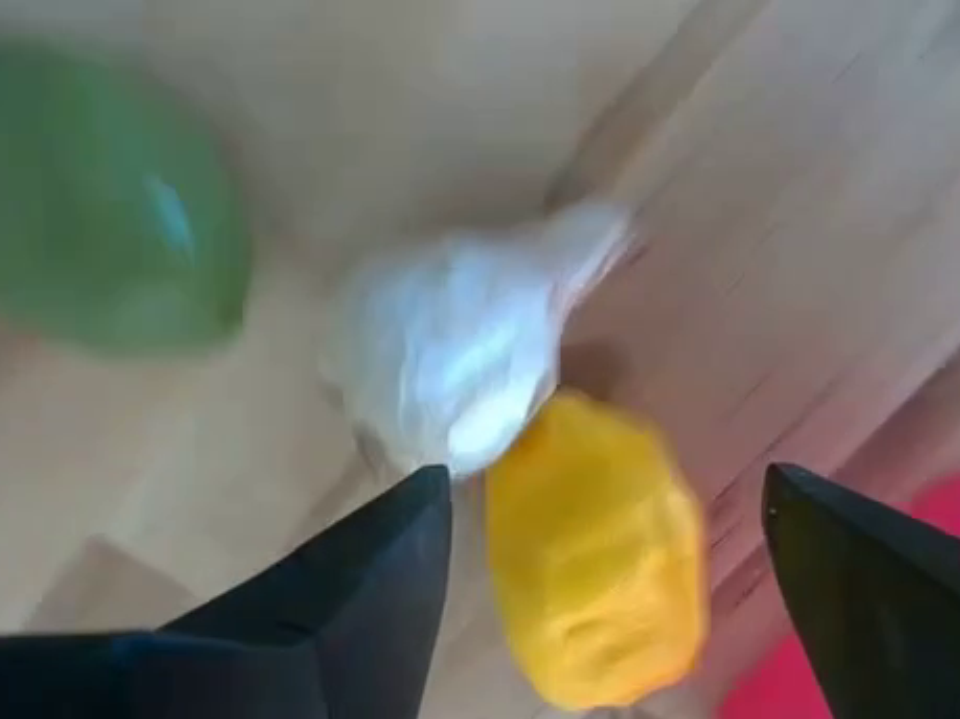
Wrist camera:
Under 3 inches from my fingertips to the green fruit @ column 63, row 201? (yes/no)
=> No.
